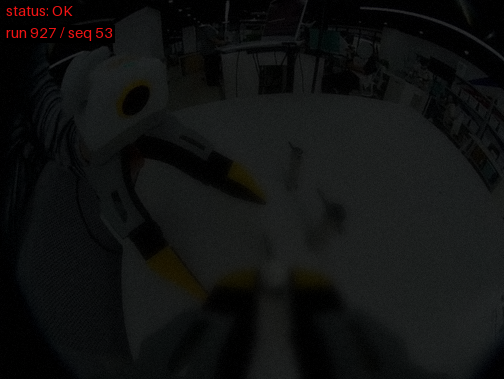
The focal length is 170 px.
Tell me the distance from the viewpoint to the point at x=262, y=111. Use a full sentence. The camera is separated from the point at x=262, y=111 by 39.8 cm.
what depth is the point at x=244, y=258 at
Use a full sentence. Relative to the camera, the point at x=244, y=258 sits at a depth of 17.5 cm.
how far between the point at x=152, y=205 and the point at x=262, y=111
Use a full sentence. The segment joining the point at x=152, y=205 and the point at x=262, y=111 has a length of 32.3 cm.
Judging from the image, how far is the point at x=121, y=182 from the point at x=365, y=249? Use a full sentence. The estimated distance from the point at x=365, y=249 to the point at x=121, y=182 is 25.0 cm.
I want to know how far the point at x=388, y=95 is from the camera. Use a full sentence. The camera sees the point at x=388, y=95 at a depth of 209.7 cm.
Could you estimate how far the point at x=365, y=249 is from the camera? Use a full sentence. The point at x=365, y=249 sits 16.6 cm from the camera.
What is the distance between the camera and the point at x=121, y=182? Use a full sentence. From the viewpoint of this photo, the point at x=121, y=182 is 9.8 cm away.
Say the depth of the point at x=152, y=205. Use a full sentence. The distance between the camera and the point at x=152, y=205 comes out to 22.8 cm.
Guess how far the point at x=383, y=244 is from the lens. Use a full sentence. From where the picture was taken, the point at x=383, y=244 is about 16.6 cm away.
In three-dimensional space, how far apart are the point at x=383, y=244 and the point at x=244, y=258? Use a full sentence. The segment joining the point at x=383, y=244 and the point at x=244, y=258 has a length of 17.6 cm.
